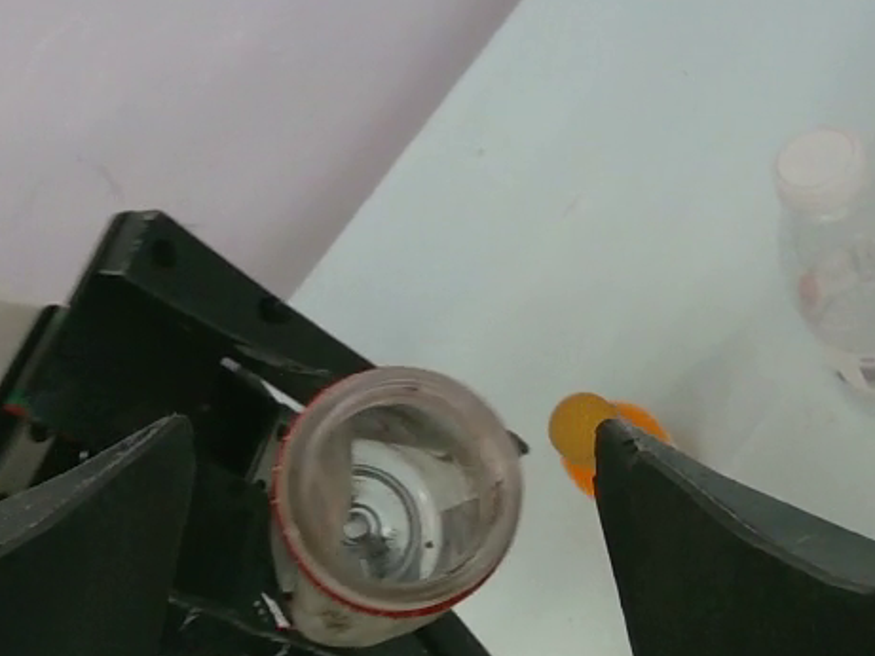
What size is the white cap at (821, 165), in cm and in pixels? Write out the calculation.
Real size ≈ 3.2 cm
Endpoints: (821, 127), (821, 211)
Size in the image = 211 − 127 = 84 px
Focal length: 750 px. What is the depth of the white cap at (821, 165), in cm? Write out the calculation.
Depth = focal length × real size ÷ size in the image = 750 × 3.2 ÷ 84 = 28.6 cm
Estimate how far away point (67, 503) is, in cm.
9.7
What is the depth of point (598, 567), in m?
0.496
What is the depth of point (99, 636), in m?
0.102
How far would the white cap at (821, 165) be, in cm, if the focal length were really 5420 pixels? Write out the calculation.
Depth = focal length × real size ÷ size in the image = 5420 × 3.2 ÷ 84 = 206.5 cm
